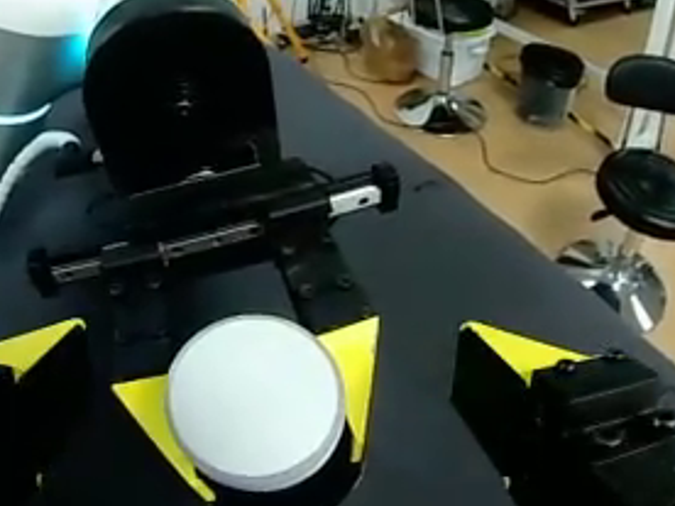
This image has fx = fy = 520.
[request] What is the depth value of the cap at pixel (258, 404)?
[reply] 10.6 cm
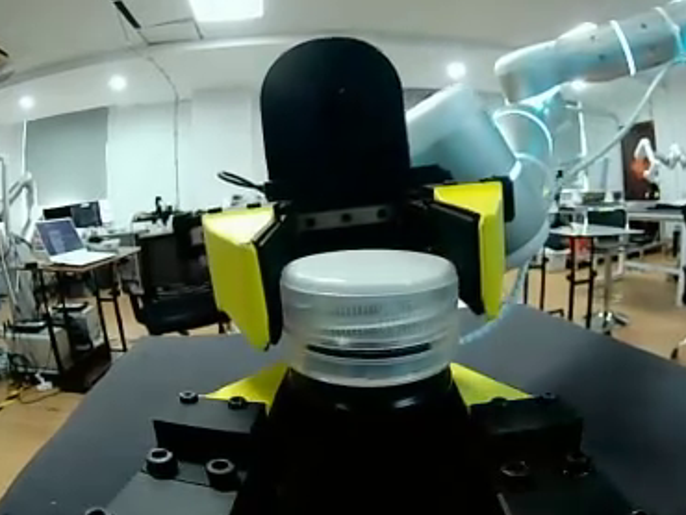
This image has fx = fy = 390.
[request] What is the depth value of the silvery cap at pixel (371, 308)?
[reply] 7.8 cm
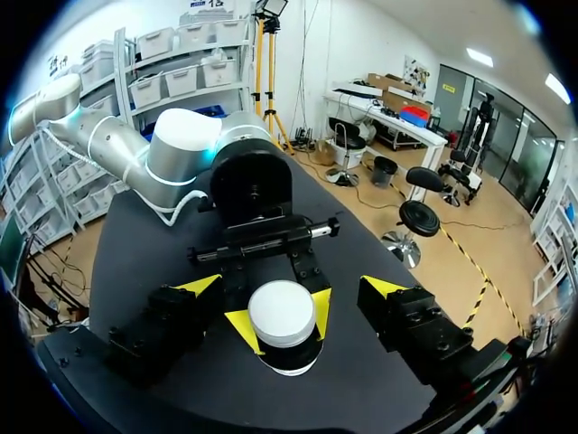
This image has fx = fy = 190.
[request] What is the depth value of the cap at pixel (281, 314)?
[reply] 9.8 cm
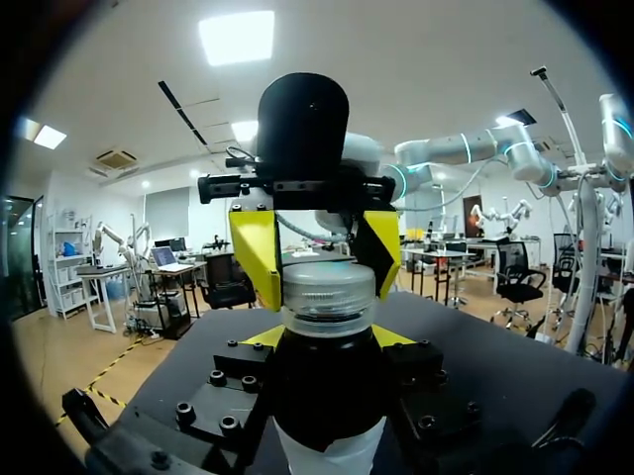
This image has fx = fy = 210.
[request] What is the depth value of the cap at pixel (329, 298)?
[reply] 7.7 cm
